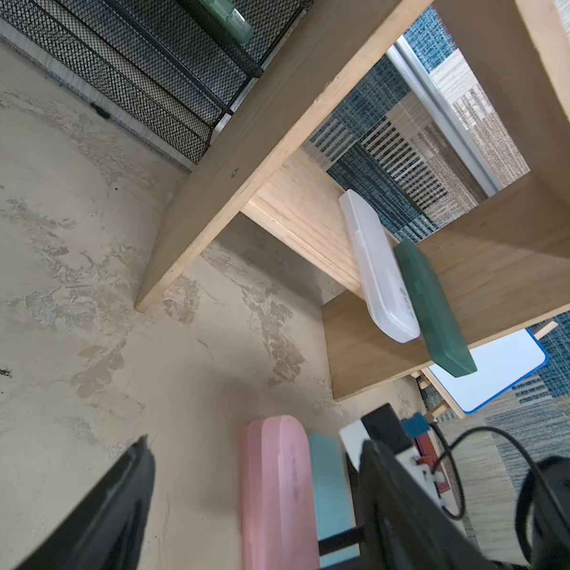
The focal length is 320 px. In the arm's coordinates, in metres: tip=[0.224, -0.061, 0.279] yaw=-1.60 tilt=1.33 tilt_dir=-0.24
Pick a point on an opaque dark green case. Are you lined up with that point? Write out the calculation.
Opaque dark green case: pixel (441, 331)
Going straight down, the gripper lands at: (29, 553)
Error right in the image ≈ 0.315 m
Error up in the image ≈ 0.202 m
Image right, in the arm's axes = (cos(yaw), sin(yaw)) = (cos(-1.60), sin(-1.60)) = (-0.029, -1.000)
Image up, in the arm's axes = (-sin(yaw), cos(yaw)) = (1.000, -0.029)
Move = error right × image right + error up × image up = 0.315 × (-0.029, -1.000) + 0.202 × (1.000, -0.029) = (0.193, -0.321) m
Goal = tip + move = (0.224, -0.061) + (0.193, -0.321) = (0.417, -0.382) m
Distance to move = √(0.193² + (-0.321)²) = 0.375 m
Lined up (within 0.02 m)? 0.375 ≥ 0.02, so no
